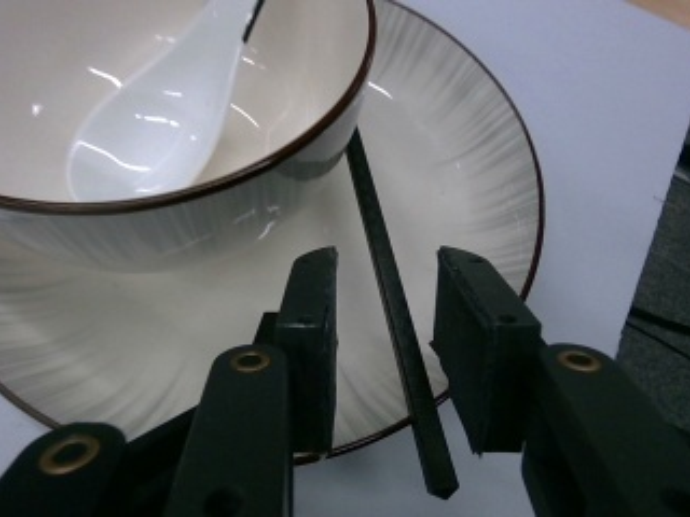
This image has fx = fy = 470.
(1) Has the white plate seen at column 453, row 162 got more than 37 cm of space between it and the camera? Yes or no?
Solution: No
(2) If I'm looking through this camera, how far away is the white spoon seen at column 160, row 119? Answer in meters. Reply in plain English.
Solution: Seen from the camera, the white spoon seen at column 160, row 119 lies at a depth of 0.138 m.
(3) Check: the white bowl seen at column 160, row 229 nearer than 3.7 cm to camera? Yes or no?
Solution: No
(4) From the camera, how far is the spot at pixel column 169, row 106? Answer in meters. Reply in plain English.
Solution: Measured from the camera, the spot at pixel column 169, row 106 is 0.138 m away.
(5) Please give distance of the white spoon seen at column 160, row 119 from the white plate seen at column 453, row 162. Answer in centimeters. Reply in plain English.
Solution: The distance of the white spoon seen at column 160, row 119 from the white plate seen at column 453, row 162 is about 10.0 cm.
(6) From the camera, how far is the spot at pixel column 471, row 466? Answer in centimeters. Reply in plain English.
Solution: Measured from the camera, the spot at pixel column 471, row 466 is 13.3 cm away.
